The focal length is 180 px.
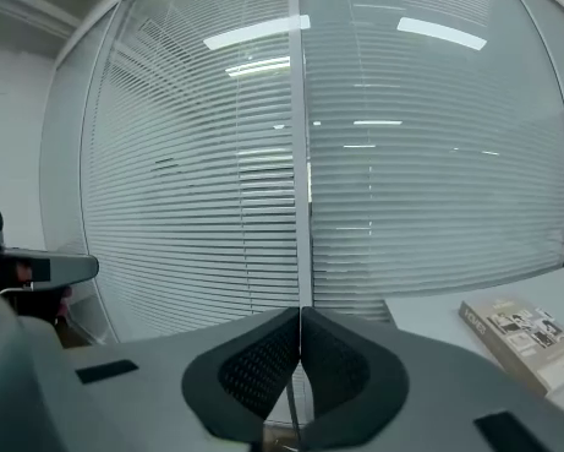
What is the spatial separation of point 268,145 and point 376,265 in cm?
39.2

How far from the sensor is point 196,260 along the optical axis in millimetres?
525

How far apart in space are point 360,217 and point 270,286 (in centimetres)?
29.2

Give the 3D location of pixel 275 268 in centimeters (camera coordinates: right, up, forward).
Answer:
(-1.7, -11.1, 47.4)

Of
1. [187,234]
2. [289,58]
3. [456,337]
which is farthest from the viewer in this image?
[187,234]

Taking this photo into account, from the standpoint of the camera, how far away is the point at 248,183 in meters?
0.45

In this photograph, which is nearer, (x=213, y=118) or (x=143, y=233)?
(x=213, y=118)

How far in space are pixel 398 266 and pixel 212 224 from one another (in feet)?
1.62

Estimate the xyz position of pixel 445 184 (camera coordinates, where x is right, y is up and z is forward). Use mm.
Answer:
(386, 100, 334)

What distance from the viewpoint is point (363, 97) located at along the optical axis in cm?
35.0

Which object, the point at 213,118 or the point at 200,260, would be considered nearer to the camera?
the point at 213,118

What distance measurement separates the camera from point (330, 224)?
1.376ft

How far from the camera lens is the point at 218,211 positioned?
48.4 centimetres

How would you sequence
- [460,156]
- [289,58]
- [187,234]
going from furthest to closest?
1. [187,234]
2. [289,58]
3. [460,156]

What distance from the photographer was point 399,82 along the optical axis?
32.0 cm

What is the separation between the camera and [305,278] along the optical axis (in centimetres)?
43.2

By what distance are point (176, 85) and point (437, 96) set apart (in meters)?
0.73

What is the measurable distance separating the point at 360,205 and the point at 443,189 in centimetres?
21.4

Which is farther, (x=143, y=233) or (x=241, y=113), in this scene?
(x=143, y=233)

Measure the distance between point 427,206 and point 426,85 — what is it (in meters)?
0.31

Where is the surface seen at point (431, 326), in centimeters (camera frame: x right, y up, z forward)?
(29.0, -20.3, 27.0)

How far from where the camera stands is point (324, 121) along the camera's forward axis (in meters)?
0.38

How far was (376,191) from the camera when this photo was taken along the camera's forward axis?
38.2 cm
